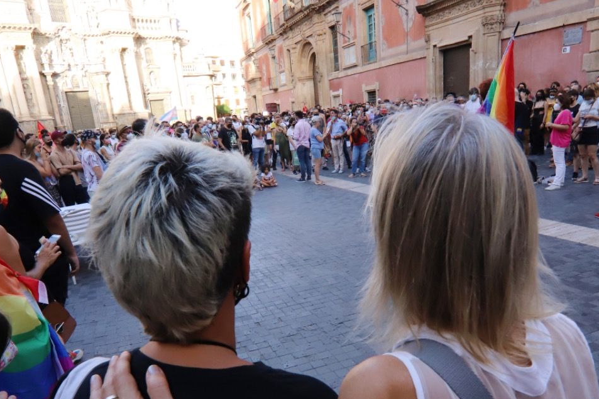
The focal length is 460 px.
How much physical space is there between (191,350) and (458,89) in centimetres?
1652

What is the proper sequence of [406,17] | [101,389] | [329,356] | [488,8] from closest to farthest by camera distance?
[101,389], [329,356], [488,8], [406,17]

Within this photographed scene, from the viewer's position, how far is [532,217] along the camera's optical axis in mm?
941

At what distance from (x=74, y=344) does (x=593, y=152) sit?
9238 millimetres

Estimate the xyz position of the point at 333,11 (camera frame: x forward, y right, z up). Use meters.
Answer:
(22.66, 1.61, 8.69)

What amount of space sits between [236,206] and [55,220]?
10.1 feet

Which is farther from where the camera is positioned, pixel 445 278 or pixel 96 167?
pixel 96 167

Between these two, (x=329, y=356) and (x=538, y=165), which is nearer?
(x=329, y=356)

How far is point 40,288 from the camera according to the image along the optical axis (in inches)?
103

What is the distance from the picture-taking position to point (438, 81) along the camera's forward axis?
54.4 ft

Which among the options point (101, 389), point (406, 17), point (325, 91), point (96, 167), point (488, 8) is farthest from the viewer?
point (325, 91)

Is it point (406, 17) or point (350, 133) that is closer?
point (350, 133)

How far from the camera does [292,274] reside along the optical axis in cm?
571

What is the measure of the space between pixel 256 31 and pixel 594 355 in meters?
40.1

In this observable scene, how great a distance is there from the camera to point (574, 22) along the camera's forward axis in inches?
459

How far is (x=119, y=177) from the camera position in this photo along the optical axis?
1032 millimetres

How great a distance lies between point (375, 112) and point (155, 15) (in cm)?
3600

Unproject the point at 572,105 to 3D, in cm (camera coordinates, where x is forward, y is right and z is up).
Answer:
(955, 554, 186)

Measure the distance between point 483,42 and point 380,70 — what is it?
6769 millimetres

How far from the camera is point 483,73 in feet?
46.9

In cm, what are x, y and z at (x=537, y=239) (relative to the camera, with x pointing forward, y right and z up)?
(99, 51, -9)

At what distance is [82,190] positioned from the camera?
8.36 m

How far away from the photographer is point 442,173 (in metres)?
0.88
